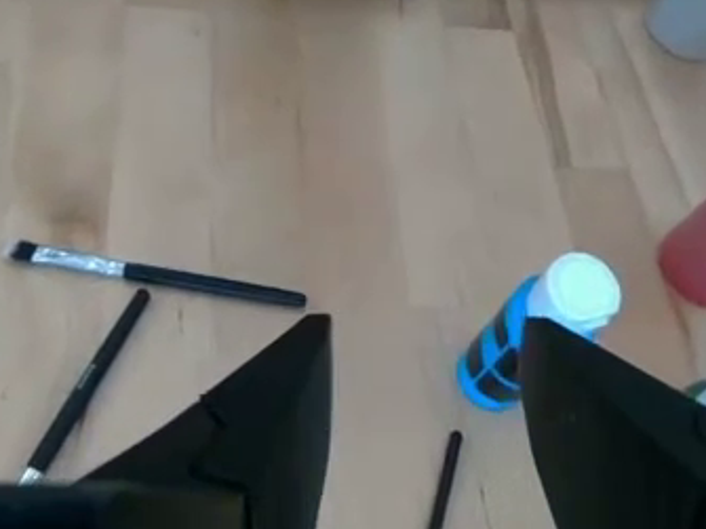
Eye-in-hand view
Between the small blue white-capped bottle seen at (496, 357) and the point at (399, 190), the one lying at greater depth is the point at (399, 190).
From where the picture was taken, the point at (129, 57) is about 370 mm away.
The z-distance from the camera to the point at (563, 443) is 88 mm.
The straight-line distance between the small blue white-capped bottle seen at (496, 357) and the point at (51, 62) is 273 mm.
